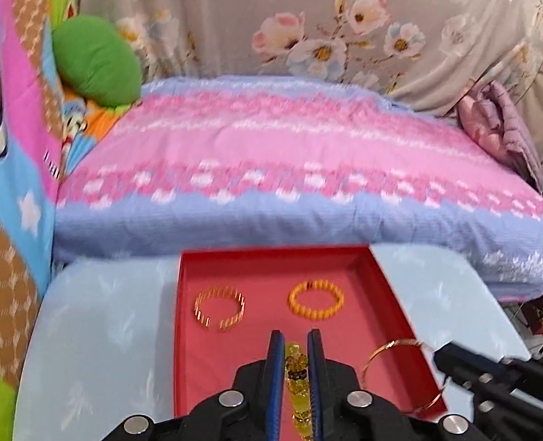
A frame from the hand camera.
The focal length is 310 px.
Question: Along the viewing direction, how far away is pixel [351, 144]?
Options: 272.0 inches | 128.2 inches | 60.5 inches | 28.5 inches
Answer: 28.5 inches

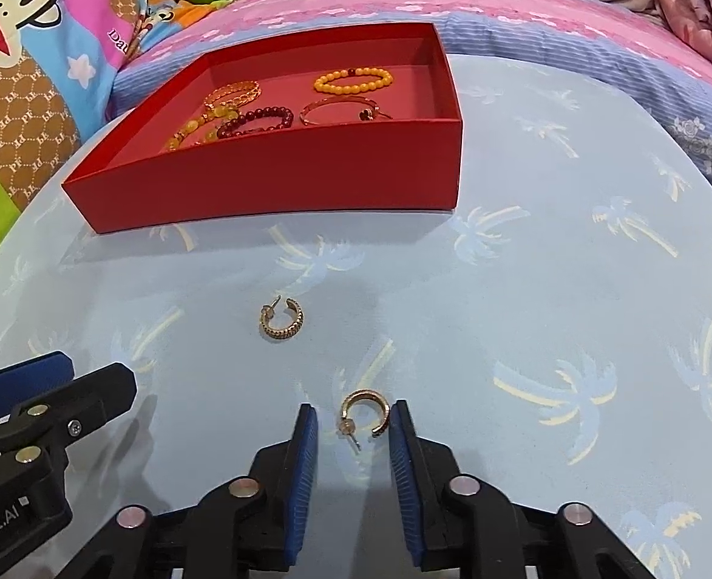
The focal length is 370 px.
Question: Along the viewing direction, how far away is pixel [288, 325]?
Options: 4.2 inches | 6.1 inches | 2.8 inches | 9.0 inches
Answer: 6.1 inches

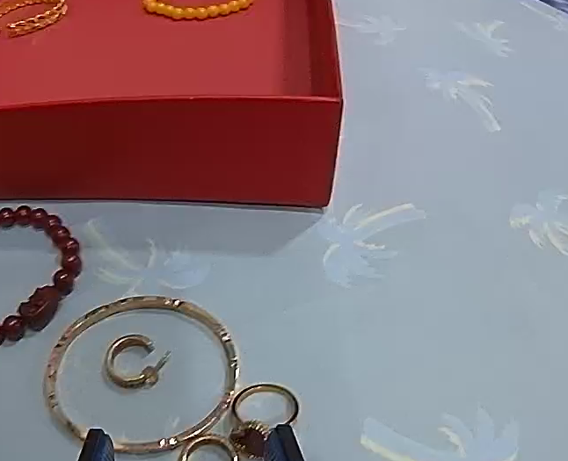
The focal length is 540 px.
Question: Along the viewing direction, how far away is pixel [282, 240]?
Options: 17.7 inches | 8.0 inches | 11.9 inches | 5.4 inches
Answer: 8.0 inches

